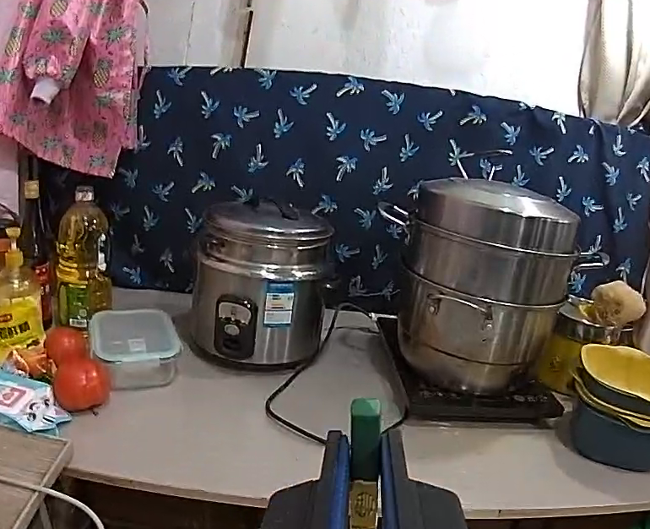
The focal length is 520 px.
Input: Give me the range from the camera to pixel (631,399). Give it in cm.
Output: Approx. 65.4 cm.
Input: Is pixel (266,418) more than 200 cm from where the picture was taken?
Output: No.
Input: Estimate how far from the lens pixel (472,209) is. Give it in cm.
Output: Approx. 73.8 cm.
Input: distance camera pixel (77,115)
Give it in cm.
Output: Approx. 95.7 cm.
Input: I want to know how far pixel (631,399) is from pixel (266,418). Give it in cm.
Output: Approx. 55.3 cm.
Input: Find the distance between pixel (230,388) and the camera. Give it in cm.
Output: Approx. 83.0 cm.
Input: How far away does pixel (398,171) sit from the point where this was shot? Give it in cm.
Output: Approx. 107.8 cm.
